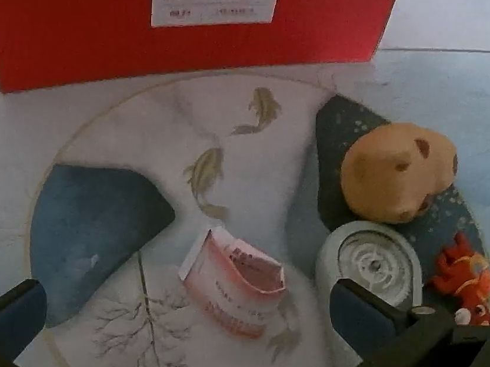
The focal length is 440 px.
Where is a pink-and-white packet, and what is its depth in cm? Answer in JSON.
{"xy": [235, 285], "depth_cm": 14.8}
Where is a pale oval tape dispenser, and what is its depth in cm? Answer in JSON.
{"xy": [370, 266], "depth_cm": 17.1}
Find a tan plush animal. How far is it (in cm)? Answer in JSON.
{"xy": [399, 171], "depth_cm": 17.2}
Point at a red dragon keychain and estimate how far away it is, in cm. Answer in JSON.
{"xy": [465, 278], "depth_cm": 16.9}
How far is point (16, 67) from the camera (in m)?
0.235
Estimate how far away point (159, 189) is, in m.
0.207
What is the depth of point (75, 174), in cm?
20.9
